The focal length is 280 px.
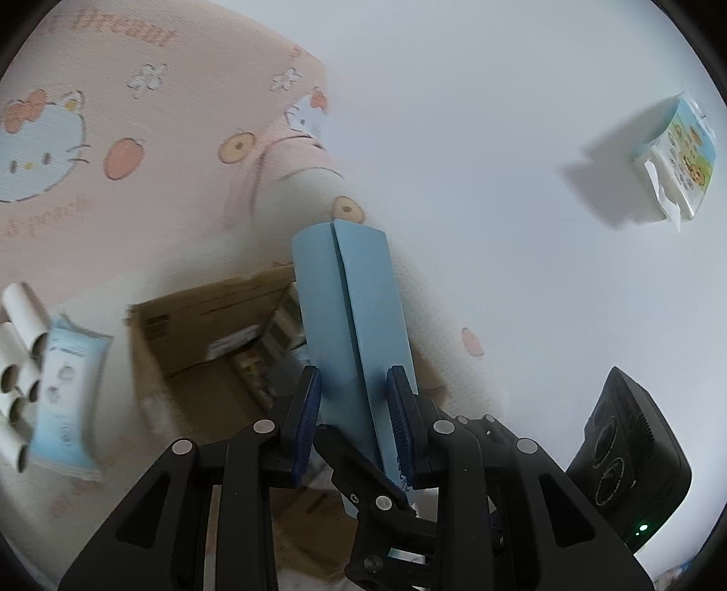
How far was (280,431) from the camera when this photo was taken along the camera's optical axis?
0.256ft

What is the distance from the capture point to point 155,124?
0.884 feet

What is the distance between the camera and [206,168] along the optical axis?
0.400 meters

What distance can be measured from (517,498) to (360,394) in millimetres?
80

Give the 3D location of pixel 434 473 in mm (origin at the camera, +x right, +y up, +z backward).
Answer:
(21, -47, -66)

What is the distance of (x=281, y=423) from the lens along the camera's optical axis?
8.2 cm

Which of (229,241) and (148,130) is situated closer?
(148,130)

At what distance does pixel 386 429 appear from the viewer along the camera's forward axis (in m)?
0.119

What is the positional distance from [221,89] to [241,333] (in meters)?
0.399

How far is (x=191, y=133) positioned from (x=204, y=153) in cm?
4.9

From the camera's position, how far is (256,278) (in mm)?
267

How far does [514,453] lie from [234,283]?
0.256 metres

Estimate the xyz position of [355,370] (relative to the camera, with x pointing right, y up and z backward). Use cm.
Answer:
(-0.1, -2.9, -12.0)

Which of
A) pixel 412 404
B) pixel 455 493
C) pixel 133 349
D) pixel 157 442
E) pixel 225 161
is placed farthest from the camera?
pixel 225 161

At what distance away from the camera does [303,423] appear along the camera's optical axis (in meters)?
0.084

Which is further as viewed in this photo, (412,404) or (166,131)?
(166,131)

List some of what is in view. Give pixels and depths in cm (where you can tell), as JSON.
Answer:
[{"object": "pale blue tissue pack", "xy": [67, 391]}, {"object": "box", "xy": [190, 328], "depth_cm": 25.0}, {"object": "case", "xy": [349, 314], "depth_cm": 12.2}]

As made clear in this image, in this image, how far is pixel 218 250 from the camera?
472 millimetres
